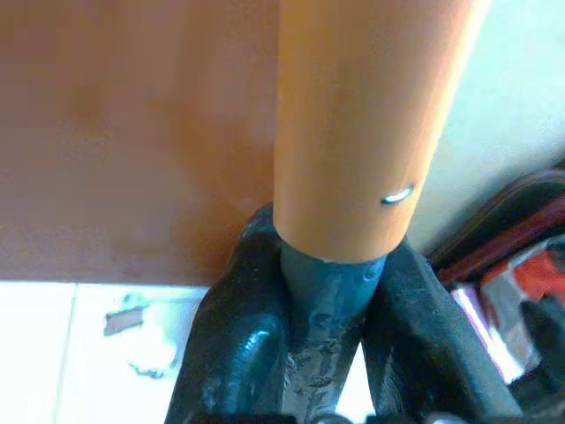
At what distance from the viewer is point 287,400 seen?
0.303ft

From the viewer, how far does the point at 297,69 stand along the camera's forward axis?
0.058m

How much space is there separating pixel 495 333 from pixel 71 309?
92.8cm

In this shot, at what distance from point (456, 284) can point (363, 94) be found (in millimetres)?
951

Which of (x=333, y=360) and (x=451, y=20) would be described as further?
(x=333, y=360)

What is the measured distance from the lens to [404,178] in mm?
61

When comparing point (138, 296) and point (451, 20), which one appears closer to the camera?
point (451, 20)

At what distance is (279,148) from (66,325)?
0.791 meters

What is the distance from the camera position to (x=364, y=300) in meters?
0.070

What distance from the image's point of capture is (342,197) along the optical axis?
6.0 centimetres

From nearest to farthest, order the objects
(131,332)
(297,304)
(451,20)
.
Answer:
(451,20) → (297,304) → (131,332)

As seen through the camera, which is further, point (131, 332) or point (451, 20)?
point (131, 332)

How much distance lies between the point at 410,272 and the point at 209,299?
0.038 meters

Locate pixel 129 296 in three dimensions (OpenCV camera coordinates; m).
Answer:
(-0.338, 0.183, 0.769)

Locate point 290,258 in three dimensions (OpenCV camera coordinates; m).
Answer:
(0.001, 0.009, 0.066)

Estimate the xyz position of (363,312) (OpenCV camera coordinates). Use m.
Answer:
(0.015, 0.020, 0.072)

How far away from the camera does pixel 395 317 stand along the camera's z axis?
2.47 inches

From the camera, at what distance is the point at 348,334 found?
0.247ft

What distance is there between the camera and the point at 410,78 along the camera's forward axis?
5.4cm

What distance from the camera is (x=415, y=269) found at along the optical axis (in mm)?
68

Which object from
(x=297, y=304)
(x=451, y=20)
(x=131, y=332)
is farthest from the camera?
(x=131, y=332)

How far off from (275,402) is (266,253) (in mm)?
28

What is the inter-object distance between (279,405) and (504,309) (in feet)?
3.009
